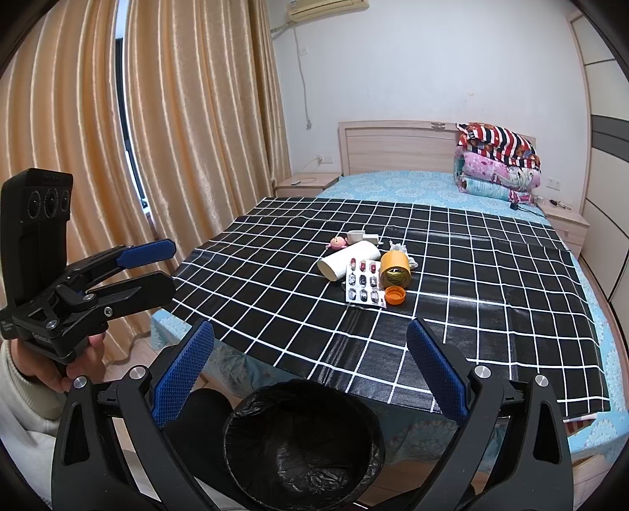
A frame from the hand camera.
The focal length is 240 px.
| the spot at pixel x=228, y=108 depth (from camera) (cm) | 150 |
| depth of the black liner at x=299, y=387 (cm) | 35 |
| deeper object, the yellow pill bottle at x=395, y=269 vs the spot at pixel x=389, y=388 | yellow pill bottle at x=395, y=269 |
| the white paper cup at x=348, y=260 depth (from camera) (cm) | 39 |
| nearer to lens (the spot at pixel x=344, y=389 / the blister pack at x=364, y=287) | spot at pixel x=344, y=389 |
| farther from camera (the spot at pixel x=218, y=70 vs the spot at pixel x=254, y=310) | spot at pixel x=218, y=70 |
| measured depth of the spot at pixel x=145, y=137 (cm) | 104 |
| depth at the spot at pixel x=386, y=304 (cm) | 33 |
